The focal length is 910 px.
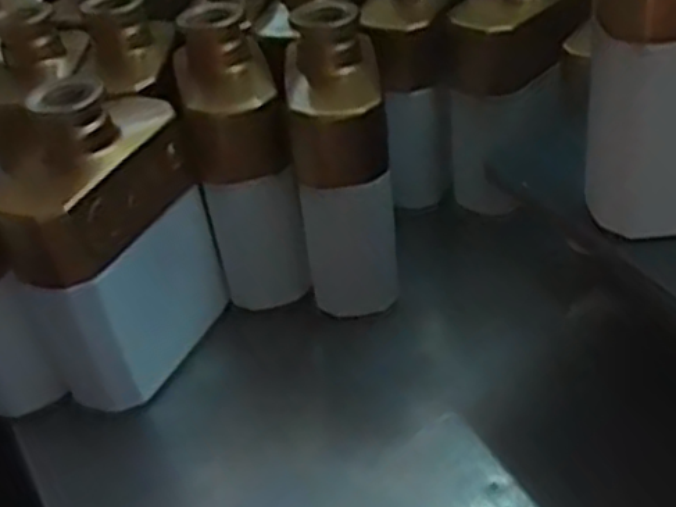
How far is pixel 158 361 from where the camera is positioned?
517 millimetres

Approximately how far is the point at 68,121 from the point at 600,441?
29.3 centimetres

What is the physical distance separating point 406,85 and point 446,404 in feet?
0.64

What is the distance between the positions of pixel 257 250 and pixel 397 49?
14.5 cm

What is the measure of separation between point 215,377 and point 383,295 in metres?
0.11

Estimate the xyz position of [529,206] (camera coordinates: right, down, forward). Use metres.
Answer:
(0.125, -0.031, 0.586)

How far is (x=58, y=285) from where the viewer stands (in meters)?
0.45

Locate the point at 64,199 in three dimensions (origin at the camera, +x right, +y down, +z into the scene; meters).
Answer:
(-0.121, -0.024, 0.412)

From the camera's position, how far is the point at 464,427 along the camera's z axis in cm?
48.1

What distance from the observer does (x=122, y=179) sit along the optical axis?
446 millimetres

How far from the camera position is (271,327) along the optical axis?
1.796 ft

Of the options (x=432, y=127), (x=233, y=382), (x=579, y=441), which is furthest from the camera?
(x=432, y=127)

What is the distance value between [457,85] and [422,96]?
0.02 meters

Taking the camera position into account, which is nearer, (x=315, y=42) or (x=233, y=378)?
(x=315, y=42)

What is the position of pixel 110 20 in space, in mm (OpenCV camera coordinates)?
(-117, -121, 482)

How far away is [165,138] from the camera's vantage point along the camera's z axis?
45.8cm

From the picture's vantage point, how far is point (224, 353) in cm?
53.7

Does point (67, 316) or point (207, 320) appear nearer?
point (67, 316)

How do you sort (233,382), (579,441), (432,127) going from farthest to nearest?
(432,127) > (233,382) > (579,441)

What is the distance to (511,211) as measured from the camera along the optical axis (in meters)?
0.59

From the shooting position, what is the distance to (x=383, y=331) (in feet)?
1.78

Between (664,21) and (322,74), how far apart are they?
0.20 metres

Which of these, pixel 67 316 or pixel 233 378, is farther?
pixel 233 378
